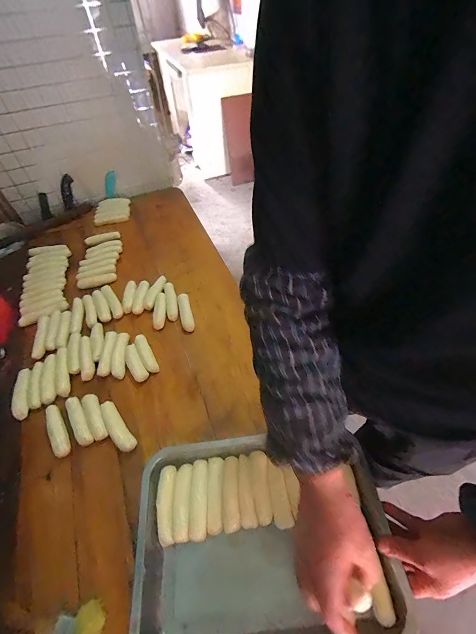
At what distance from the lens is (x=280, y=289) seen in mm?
304

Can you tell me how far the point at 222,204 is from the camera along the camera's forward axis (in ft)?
7.911

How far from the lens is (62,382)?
624 mm

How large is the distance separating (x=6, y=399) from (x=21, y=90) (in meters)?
0.840

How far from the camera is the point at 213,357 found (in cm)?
65.3

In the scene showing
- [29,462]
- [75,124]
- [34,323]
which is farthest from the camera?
[75,124]

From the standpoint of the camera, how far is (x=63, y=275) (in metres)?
0.832

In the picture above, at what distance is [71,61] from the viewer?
81.4 centimetres

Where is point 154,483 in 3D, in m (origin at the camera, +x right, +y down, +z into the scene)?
(-0.133, 0.267, 0.472)

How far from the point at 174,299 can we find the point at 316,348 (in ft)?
1.544

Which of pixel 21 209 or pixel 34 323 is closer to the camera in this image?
pixel 34 323

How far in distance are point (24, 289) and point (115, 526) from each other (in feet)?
2.051

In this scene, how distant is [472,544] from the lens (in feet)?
1.017

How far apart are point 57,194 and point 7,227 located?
0.198 meters

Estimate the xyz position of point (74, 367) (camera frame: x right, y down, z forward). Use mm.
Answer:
(-355, 111, 643)

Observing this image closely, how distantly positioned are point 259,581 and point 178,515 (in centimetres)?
14.3

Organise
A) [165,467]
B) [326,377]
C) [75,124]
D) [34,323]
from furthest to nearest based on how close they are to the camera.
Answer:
[75,124]
[34,323]
[165,467]
[326,377]

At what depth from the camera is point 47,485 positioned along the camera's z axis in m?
0.536

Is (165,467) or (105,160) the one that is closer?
(165,467)

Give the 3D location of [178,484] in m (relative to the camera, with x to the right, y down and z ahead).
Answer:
(-0.095, 0.269, 0.475)

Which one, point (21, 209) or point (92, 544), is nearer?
point (92, 544)

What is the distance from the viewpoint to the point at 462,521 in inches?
12.95

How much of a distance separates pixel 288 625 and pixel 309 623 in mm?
27
